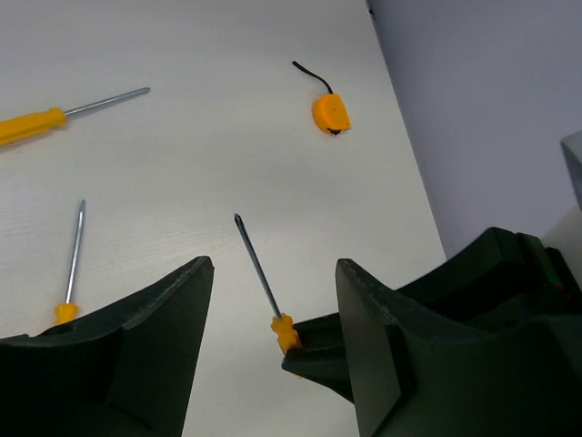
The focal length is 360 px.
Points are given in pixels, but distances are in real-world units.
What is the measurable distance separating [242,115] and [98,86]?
6.46 inches

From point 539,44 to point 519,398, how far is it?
68.9 centimetres

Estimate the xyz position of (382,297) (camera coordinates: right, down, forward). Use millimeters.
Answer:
(26, 20, 98)

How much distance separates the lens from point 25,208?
29.4 cm

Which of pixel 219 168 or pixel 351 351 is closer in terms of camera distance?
pixel 351 351

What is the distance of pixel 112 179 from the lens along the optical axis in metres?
0.340

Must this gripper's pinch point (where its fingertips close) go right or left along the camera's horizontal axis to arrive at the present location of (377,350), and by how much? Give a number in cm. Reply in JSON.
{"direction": "right", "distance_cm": 2.7}

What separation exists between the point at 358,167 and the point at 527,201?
0.306 m

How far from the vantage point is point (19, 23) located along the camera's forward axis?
1.039 ft

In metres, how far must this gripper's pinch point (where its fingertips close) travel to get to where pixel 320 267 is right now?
0.335

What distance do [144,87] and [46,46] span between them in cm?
8.9

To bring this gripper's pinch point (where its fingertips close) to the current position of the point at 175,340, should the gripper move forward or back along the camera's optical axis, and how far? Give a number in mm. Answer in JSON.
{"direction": "back", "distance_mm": 47}

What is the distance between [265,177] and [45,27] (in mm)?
265

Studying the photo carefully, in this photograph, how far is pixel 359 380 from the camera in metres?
0.103

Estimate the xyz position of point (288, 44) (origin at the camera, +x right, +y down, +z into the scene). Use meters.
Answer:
(0.002, -0.267, 0.524)

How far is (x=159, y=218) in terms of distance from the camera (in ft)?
1.184

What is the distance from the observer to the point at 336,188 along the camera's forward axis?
526 mm

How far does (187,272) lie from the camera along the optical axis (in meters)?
0.121

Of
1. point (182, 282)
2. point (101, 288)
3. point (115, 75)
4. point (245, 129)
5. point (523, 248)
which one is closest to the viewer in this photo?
point (182, 282)

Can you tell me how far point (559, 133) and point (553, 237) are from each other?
526 millimetres

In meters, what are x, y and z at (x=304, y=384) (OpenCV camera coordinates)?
(0.020, 0.194, 0.428)

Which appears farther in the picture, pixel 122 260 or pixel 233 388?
pixel 233 388

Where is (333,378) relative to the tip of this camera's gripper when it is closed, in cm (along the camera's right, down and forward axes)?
(2.9, 6.1, 2.9)

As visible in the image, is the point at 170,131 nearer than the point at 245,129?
Yes

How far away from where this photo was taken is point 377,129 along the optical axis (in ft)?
2.025

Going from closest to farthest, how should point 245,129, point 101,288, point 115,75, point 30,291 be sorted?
point 30,291 < point 101,288 < point 115,75 < point 245,129

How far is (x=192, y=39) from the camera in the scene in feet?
1.390
